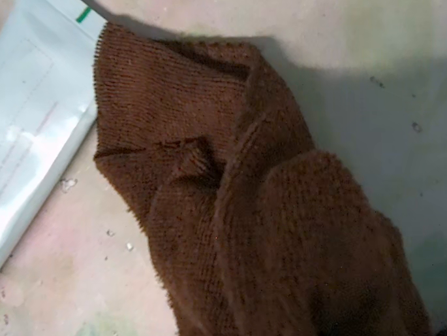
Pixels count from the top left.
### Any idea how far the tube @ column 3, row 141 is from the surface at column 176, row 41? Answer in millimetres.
Straight line: 72 mm.

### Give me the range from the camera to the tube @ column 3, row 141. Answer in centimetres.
I'd estimate 16.9 cm.

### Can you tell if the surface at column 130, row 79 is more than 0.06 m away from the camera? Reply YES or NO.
YES.

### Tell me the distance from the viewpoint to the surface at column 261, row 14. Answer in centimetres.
Estimated at 13.5 cm.

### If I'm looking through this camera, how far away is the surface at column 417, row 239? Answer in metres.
Its depth is about 0.127 m.

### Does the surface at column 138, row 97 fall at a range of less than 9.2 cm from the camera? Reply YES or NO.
NO.

